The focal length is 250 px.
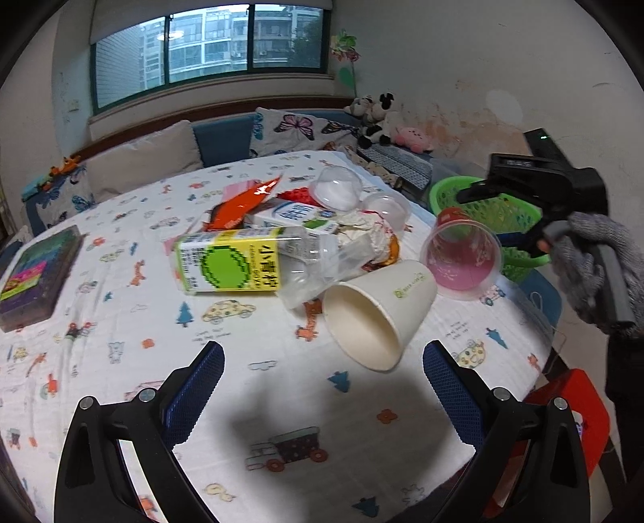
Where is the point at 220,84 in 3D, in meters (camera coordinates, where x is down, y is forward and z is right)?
(-1.428, 1.341, -0.761)

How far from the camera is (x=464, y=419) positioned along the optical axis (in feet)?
0.212

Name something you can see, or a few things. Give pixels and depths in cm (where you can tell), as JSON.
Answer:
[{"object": "red printed plastic cup", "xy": [462, 253], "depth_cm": 26.1}, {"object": "red stool", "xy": [593, 424]}, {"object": "orange wrapper", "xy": [241, 203], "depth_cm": 25.5}, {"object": "white paper cup", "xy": [378, 311]}, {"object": "colourful box", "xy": [36, 274]}, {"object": "yellow-green drink carton", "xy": [227, 264], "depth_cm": 21.1}]

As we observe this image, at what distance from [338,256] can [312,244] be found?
0.99 inches

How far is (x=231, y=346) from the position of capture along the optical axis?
0.650ft

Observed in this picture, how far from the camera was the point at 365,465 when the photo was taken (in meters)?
0.131

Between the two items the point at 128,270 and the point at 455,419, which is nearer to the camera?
the point at 455,419

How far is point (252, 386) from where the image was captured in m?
0.173

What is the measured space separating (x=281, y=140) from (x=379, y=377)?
3.999 ft

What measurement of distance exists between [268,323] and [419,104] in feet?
4.767

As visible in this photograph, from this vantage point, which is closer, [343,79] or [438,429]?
[438,429]

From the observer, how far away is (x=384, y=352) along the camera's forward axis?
0.193 metres

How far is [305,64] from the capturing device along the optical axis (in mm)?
1586

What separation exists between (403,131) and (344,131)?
0.330m

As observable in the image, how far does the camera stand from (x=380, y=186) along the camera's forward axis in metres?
0.459

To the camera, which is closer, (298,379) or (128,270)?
(298,379)

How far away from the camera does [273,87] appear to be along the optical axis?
5.034ft

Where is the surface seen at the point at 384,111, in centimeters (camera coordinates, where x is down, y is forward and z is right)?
(-92.5, 116.0, 35.7)
